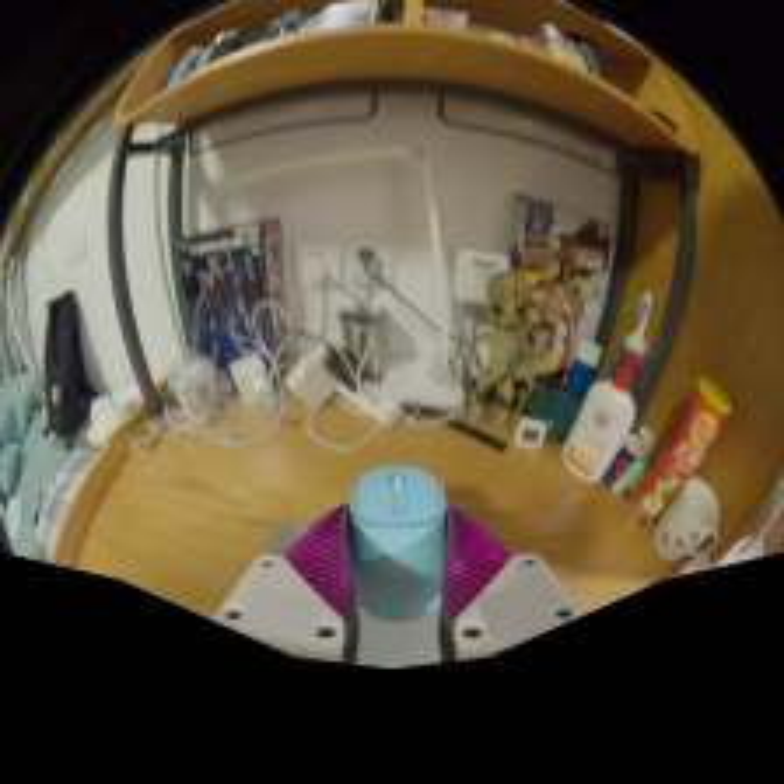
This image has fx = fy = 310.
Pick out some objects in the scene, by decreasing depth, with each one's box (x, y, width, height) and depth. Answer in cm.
white power adapter: [231, 354, 39, 52]; 48.7 cm
wooden figurine: [466, 270, 62, 160]; 47.3 cm
blue bottle: [567, 340, 35, 59]; 46.7 cm
white power adapter: [287, 343, 49, 67]; 46.7 cm
book: [178, 220, 109, 151]; 44.5 cm
book: [514, 196, 95, 182]; 41.3 cm
white pump bottle: [564, 350, 76, 133]; 32.1 cm

